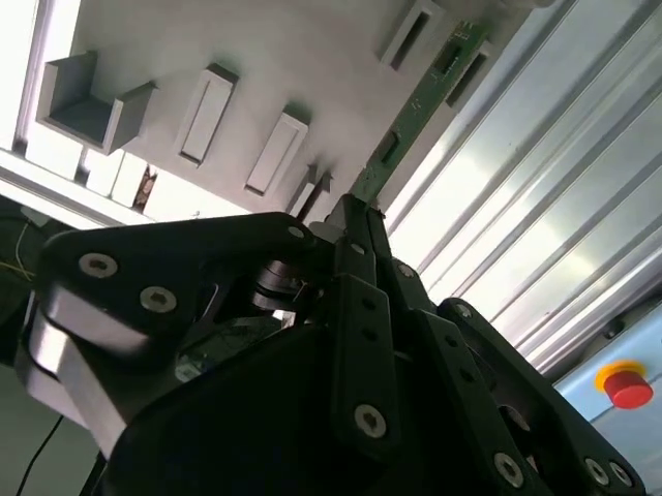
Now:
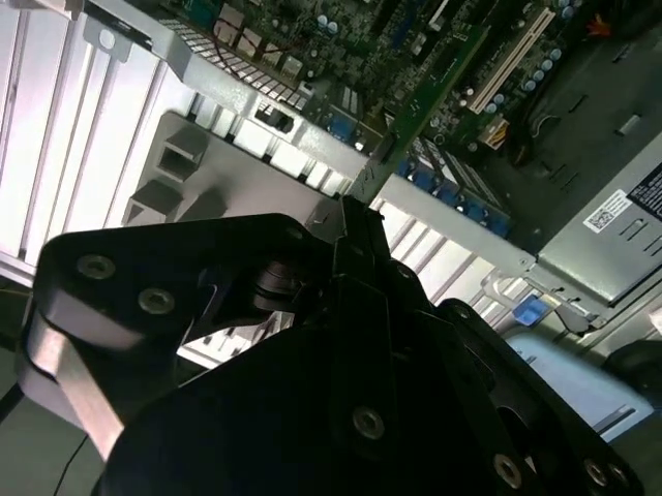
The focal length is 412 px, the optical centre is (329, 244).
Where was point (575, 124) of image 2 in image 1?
out of view
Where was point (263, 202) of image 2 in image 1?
out of view
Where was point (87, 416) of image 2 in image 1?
on the gripper
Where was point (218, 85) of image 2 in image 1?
out of view
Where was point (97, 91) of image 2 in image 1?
out of view
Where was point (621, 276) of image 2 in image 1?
out of view
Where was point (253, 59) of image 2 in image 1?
out of view
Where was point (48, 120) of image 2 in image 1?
out of view
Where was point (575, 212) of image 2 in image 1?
out of view
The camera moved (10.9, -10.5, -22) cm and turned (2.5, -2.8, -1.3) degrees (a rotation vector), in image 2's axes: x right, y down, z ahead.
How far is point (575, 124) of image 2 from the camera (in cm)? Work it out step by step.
Match in image 1: out of view, so can't triangulate
Estimated depth: about 27.6 cm
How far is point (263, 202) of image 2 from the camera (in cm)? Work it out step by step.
Match in image 1: out of view, so can't triangulate
Estimated depth: about 41.7 cm
